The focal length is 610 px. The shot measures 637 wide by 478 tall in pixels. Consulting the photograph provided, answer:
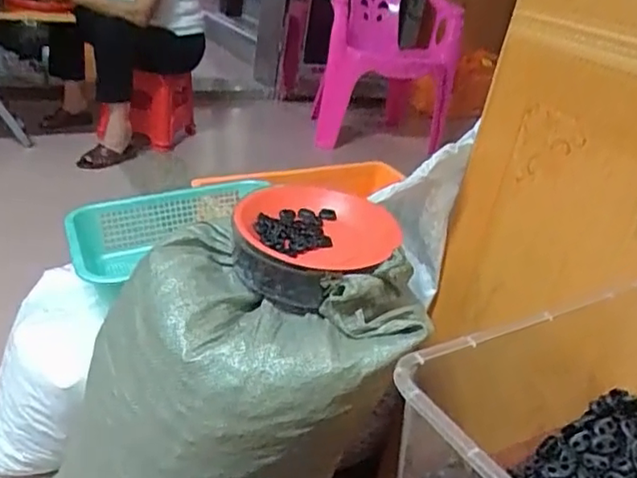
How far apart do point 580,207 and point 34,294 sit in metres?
0.884

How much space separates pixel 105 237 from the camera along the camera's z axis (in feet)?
3.847

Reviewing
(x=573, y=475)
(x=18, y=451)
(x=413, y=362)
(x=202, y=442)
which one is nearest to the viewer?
(x=413, y=362)

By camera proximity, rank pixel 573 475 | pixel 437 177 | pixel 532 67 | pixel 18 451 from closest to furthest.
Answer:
1. pixel 573 475
2. pixel 532 67
3. pixel 437 177
4. pixel 18 451

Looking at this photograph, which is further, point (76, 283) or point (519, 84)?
point (76, 283)

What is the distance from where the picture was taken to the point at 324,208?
0.829 m

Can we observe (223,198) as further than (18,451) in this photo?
Yes

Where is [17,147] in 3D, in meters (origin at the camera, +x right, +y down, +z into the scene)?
(-1.163, -0.352, 2.333)

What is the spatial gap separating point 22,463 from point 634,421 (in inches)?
35.95

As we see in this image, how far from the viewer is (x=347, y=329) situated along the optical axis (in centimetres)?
68.9

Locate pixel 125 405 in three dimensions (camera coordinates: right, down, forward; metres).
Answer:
(-0.217, 0.188, 0.683)

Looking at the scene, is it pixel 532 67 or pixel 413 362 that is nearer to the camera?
pixel 413 362

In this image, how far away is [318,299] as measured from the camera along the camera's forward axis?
0.691 metres

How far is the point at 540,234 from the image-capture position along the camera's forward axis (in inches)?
29.18

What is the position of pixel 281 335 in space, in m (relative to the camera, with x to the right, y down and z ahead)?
(-0.040, 0.105, 0.663)

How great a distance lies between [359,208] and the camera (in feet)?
2.731

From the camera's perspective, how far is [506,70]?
0.738 m

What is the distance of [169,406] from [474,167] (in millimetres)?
484

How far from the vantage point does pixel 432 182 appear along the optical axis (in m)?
0.786

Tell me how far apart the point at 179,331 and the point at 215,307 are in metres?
0.054

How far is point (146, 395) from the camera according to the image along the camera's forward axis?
0.661 metres

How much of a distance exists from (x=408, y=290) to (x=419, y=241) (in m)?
0.129

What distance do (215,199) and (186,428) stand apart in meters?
0.710
